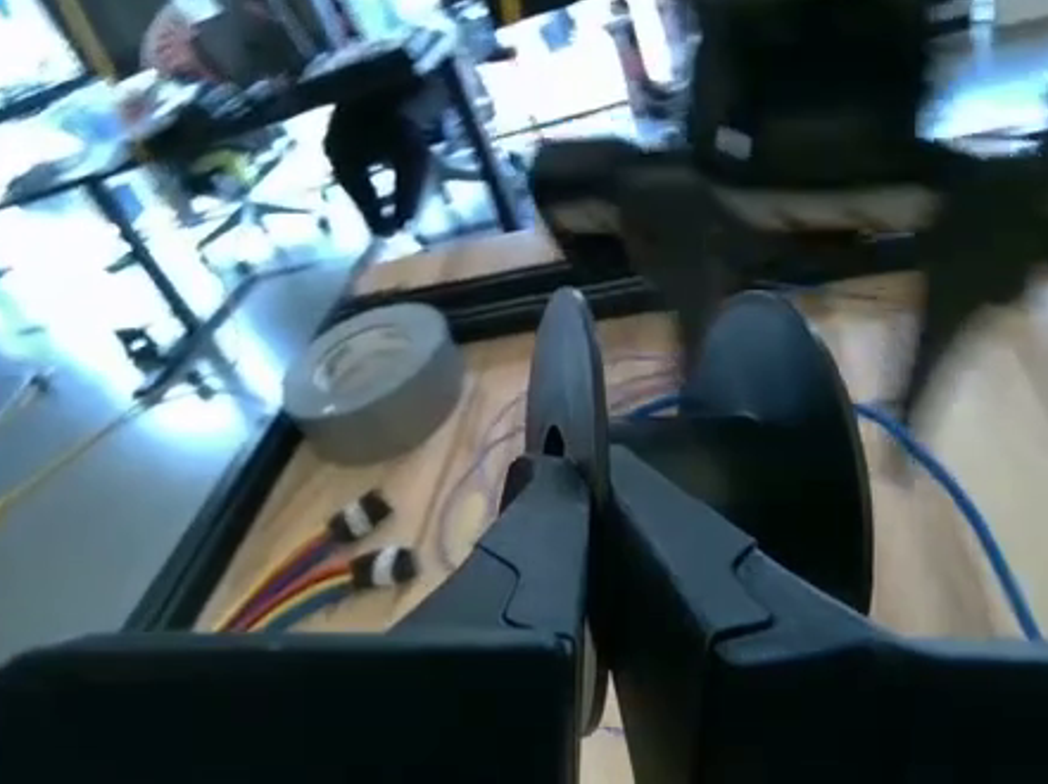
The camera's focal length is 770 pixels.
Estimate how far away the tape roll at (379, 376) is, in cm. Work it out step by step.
Real span ≈ 12.7 cm
Edges: (300, 424), (455, 346)
Span in the image = √((455 − 300)² + (424 − 346)²) = 174 px
Depth = focal length × real span / span in the image = 770 × 12.7 / 174 = 56.2 cm
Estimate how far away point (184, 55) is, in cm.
286.5
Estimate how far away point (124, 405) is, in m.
2.798
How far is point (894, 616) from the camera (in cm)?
33.9
